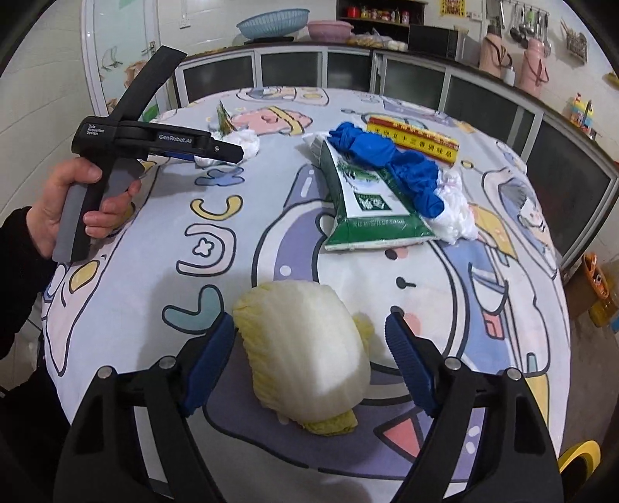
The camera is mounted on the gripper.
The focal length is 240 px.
Give me the depth of the point at (144,409).
8.8 centimetres
Judging by depth only, is the point at (183,84) nearer to the viewer than the point at (393,77)? Return a boolean.
true
Give me the depth of the point at (267,244).
17.8 centimetres
Distance of the point at (244,63) from the lens?
107.5 centimetres
Which one is less deep in the scene, the point at (367,356) or the point at (319,443)?
the point at (319,443)
Length of the straight line joining the point at (183,84) and the point at (367,356)?
157.2 centimetres
If I drew a straight line from the point at (393,77) to the point at (144,409), how long would it be?
188.7 centimetres
